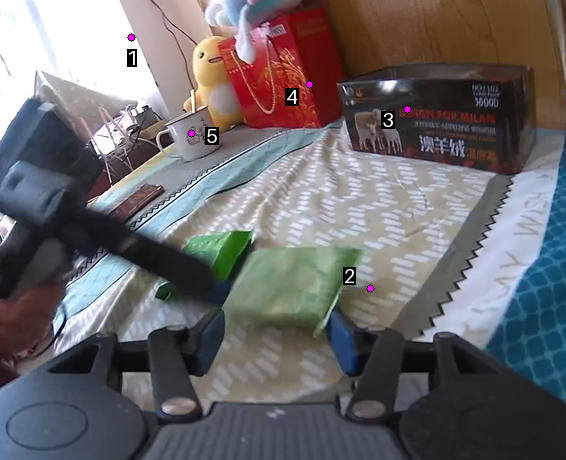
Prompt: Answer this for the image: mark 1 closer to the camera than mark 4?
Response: No.

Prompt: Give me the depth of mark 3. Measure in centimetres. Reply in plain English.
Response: Depth: 27.6 centimeters.

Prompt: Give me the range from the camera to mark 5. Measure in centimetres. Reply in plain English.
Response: It's about 54.6 centimeters away.

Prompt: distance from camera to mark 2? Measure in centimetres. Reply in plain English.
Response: Roughly 18.2 centimeters.

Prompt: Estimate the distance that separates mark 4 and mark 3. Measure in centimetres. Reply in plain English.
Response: The distance is about 22.7 centimeters.

